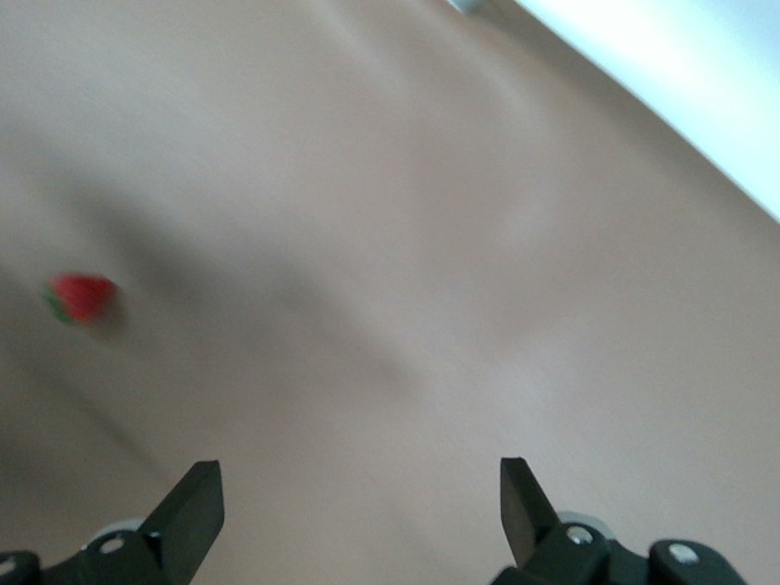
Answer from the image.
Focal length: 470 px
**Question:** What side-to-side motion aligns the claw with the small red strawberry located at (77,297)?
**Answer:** left by 193 mm

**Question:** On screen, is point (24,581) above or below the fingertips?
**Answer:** below

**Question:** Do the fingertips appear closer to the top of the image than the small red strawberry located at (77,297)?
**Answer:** no

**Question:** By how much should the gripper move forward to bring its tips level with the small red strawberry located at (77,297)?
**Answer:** 148 mm

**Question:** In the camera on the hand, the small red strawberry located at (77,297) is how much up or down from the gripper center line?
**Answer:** up by 41 mm

